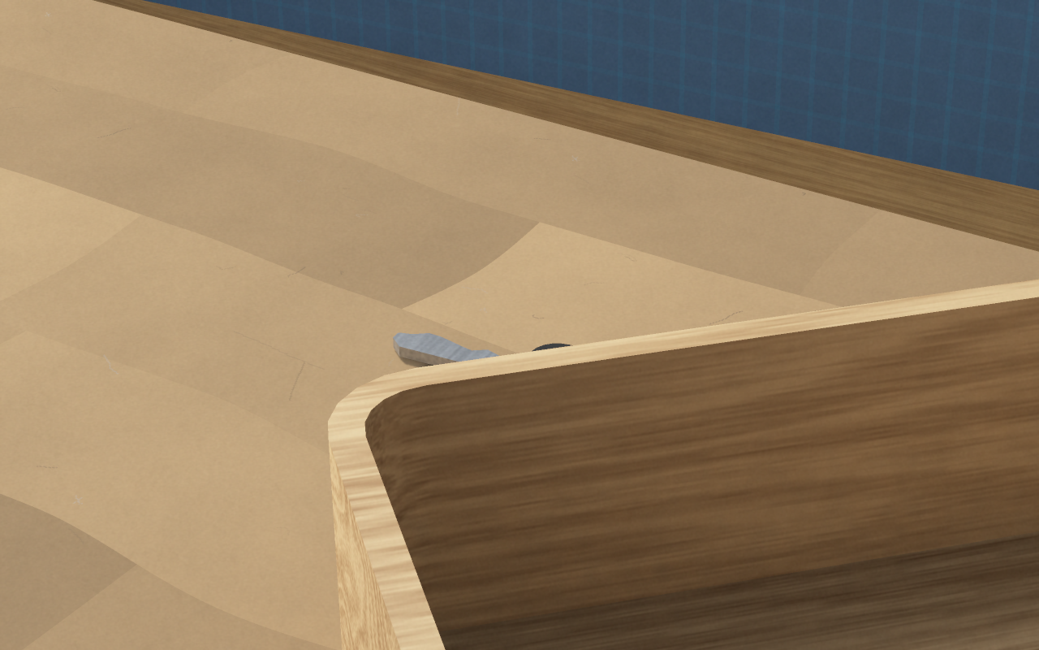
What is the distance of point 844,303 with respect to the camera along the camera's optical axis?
49.2cm

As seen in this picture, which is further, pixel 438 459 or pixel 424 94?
pixel 424 94

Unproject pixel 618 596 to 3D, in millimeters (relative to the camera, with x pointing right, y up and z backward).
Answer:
(17, -47, -396)

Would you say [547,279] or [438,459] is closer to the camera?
[438,459]

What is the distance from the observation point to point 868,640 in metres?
0.386

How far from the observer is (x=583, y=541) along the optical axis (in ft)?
1.275

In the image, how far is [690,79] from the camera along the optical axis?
9.242 ft

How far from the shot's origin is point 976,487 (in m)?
0.405

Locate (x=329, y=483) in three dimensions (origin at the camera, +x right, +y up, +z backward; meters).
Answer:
(-0.036, -0.030, -0.435)

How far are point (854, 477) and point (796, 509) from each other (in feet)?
0.037

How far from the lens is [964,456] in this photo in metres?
0.400

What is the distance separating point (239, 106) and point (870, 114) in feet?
7.200

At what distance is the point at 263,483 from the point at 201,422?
0.086 feet

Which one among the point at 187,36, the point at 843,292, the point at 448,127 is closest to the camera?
the point at 843,292

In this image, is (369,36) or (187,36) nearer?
(187,36)

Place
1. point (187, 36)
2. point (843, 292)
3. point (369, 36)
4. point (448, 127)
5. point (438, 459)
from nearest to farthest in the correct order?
1. point (438, 459)
2. point (843, 292)
3. point (448, 127)
4. point (187, 36)
5. point (369, 36)

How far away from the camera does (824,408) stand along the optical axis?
0.388 meters

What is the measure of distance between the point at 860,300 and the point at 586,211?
0.236ft

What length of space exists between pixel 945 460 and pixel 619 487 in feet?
0.194

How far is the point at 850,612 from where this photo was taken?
393 millimetres

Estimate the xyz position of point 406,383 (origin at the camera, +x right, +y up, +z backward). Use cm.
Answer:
(-1.8, -0.9, -36.6)

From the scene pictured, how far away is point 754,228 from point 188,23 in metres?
2.674

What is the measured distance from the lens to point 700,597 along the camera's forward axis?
397mm
